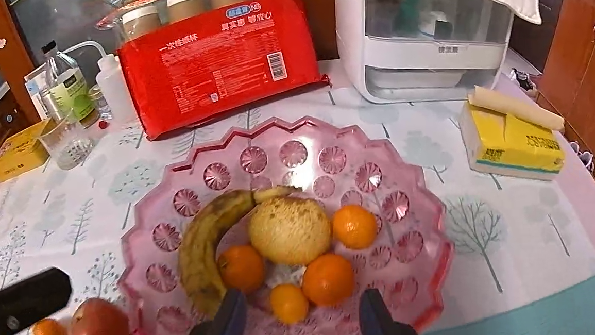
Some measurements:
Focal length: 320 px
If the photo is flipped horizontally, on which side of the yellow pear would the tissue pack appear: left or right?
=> left
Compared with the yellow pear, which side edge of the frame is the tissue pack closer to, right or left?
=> right
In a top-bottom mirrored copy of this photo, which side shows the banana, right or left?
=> left
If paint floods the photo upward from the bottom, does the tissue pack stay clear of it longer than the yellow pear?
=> yes
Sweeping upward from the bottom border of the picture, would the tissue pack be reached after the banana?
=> yes
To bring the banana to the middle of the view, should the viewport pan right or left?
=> left
